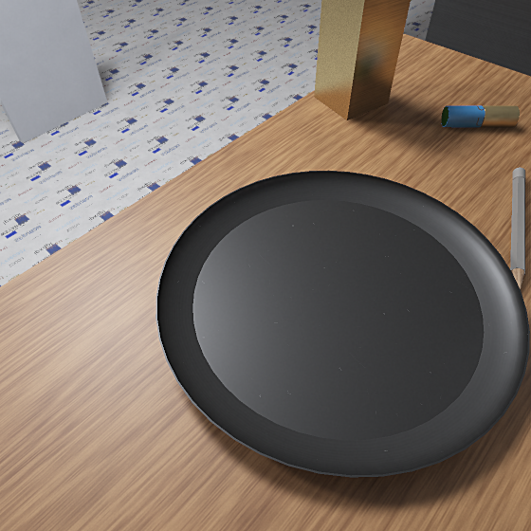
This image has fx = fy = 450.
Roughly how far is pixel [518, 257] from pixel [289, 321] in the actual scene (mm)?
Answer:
181 millimeters
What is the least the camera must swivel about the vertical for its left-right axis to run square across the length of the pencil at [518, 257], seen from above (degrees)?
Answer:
21°
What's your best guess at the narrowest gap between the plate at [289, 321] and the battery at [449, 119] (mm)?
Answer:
122 millimeters
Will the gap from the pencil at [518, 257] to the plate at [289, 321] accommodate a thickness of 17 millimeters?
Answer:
no
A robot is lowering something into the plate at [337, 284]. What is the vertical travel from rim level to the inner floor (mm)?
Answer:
13 millimeters
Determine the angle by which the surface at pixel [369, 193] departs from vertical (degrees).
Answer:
67°
